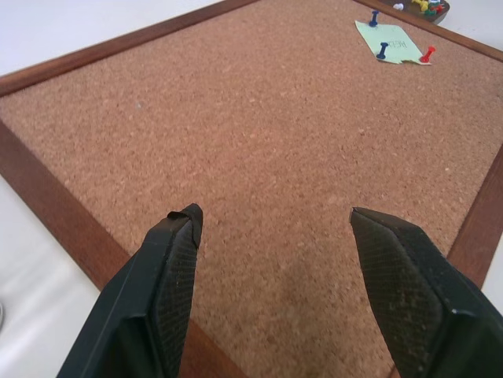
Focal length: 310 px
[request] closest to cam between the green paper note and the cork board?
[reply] I'd say the cork board.
